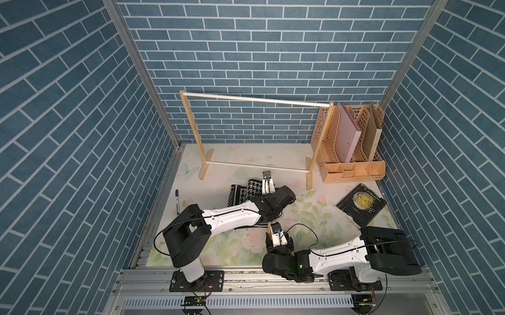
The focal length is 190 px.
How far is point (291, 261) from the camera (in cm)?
61.1
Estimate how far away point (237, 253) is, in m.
0.822
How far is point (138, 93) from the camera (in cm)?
88.6
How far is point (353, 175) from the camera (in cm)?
104.0
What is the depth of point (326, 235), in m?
0.870
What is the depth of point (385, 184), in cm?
105.0
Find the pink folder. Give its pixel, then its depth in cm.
(348, 133), 89.0 cm
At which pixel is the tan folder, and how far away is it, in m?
(374, 129), 0.901 m
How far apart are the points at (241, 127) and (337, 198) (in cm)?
67.7
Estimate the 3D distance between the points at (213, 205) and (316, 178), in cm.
56.9
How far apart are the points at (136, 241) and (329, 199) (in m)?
0.931
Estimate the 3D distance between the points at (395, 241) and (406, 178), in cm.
55.2
